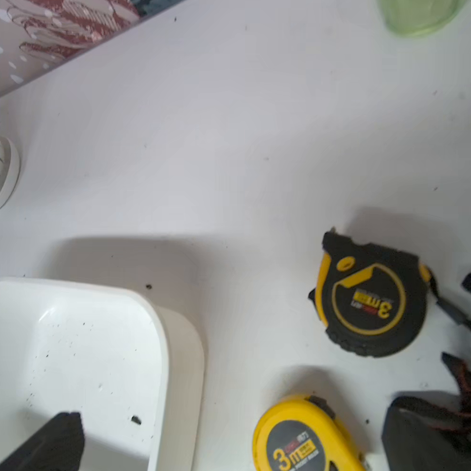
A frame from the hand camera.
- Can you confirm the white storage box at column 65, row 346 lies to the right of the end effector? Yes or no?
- No
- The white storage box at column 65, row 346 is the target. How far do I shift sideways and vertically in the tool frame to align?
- The gripper should go 6.8 inches to the left and 5.8 inches down.
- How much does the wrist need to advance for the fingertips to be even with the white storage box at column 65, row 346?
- The white storage box at column 65, row 346 is 7.4 inches ahead.
